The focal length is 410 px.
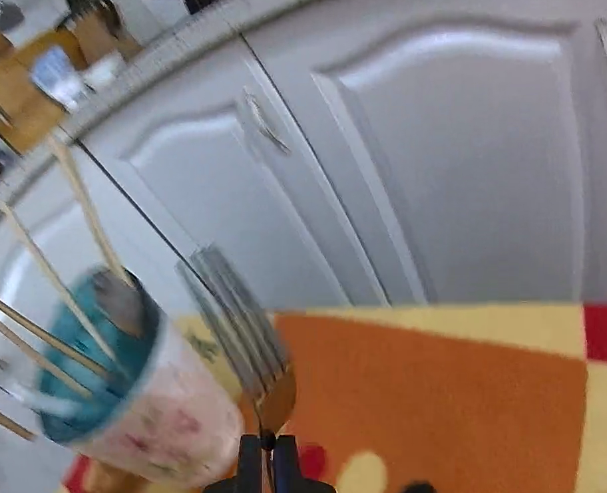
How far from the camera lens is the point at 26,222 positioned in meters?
0.64

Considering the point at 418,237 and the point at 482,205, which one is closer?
the point at 482,205

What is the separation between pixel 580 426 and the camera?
7.29 inches

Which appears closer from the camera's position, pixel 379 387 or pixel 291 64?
pixel 379 387

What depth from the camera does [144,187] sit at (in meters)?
0.80

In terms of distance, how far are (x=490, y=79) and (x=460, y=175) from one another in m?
0.15

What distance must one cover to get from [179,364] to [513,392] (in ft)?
0.71

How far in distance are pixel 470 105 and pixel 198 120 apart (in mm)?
396

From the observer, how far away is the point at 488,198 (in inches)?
20.65

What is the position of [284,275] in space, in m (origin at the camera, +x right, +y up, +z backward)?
(-0.039, -0.060, -0.857)

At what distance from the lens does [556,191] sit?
466mm

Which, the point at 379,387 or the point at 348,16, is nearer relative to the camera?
the point at 379,387

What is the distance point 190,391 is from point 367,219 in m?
0.46

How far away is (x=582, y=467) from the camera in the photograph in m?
0.17

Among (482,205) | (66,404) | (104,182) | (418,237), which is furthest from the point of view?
(104,182)

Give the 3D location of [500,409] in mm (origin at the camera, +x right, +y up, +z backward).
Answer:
(125, -93, -219)

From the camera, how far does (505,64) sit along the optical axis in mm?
386

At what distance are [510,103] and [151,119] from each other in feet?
1.76

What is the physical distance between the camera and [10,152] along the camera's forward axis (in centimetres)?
91.8

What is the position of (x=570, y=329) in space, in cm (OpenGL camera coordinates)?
(18.3, -4.4, -23.4)

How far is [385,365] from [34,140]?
101.8cm

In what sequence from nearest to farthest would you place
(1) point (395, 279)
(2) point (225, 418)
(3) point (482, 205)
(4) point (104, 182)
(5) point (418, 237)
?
(2) point (225, 418), (3) point (482, 205), (5) point (418, 237), (1) point (395, 279), (4) point (104, 182)

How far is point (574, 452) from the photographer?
17.6 centimetres
